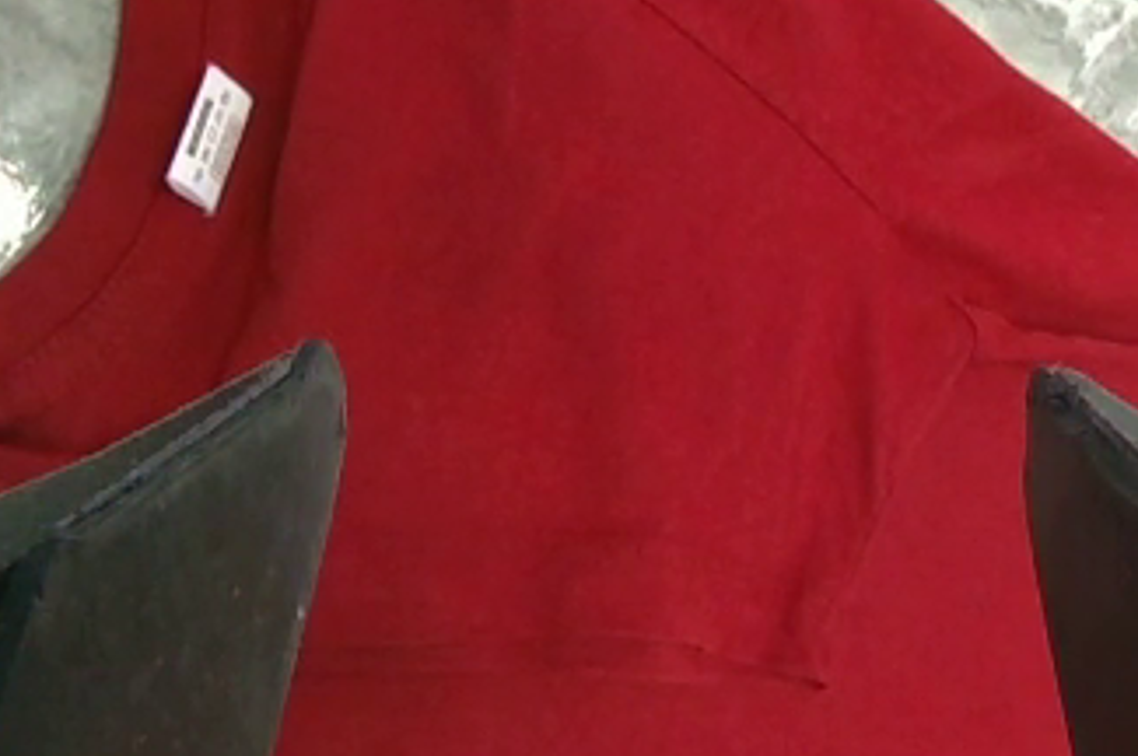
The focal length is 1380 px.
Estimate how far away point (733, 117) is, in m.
0.364
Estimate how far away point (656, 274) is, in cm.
35.1
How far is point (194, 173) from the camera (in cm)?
28.0
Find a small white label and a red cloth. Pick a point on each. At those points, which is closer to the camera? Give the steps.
Small white label: at (222, 106), depth ≈ 28.4 cm
Red cloth: at (688, 246), depth ≈ 35.6 cm
Comparison: 28.4 < 35.6
Closer: small white label
